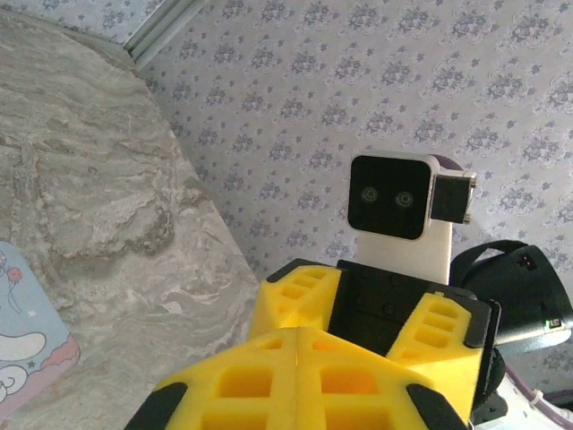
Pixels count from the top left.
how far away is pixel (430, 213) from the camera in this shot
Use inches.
It's 6.0 in away.
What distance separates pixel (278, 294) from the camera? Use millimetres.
I'd estimate 136 mm.
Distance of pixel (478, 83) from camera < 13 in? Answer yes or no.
No
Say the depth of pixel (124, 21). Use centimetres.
Depth: 68.7 cm.
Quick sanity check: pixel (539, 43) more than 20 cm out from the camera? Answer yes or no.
Yes
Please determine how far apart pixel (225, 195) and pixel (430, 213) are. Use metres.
That's roughly 0.645 m.
